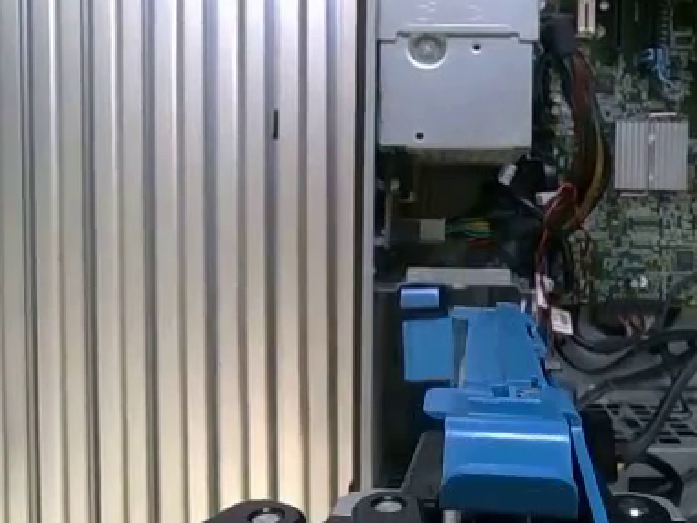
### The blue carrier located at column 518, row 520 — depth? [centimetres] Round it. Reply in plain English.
Approximately 11 cm.

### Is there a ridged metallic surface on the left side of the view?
Yes, there is.

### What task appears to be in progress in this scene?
Disassembling or servicing a computer

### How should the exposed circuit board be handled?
Gently, by its edges, avoiding static discharge

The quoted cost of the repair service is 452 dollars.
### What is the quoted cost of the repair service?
The quoted cost of the repair service is 452 dollars.

